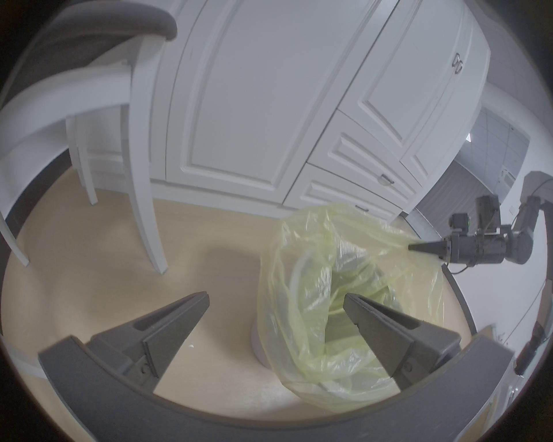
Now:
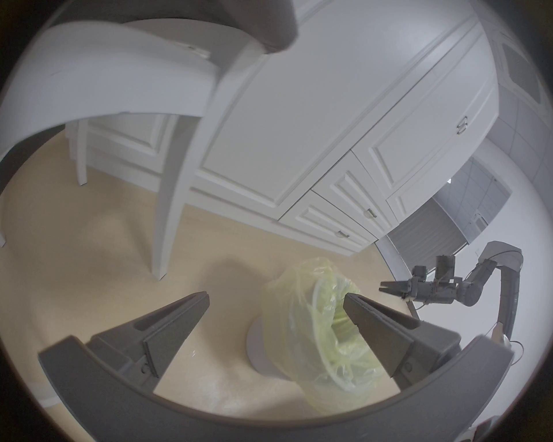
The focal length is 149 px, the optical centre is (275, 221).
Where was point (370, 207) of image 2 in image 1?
[384, 172]
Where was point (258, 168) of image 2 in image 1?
[244, 152]
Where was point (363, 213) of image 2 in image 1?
[377, 180]
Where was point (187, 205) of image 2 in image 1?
[188, 204]
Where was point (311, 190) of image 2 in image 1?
[307, 163]
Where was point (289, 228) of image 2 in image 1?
[298, 210]
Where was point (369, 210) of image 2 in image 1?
[383, 175]
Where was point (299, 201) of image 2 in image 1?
[299, 178]
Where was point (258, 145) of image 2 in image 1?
[236, 128]
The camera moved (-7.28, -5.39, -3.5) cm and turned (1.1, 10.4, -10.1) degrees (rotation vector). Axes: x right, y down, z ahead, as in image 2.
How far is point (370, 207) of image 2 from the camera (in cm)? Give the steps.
In image 1: (384, 172)
Lens distortion: too large to triangulate
Estimated depth ≈ 63.9 cm
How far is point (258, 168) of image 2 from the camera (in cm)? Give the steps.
In image 1: (244, 152)
Lens distortion: small
Corrected for the turn = (244, 152) rotated by (-1.1, -10.4, 10.1) degrees = (228, 145)
Shift in x = 228 − 258 = -30 px
Pixels from centre = 228 − 275 = -47 px
Depth = (focal length × move right − pixels from centre × move ahead) / shift = (149 × (-7.28) − (-47) × (-3.5)) / (-30) = (-1084.72 − 164.5) / (-30) = -1249.22 / (-30) = 41.6 cm
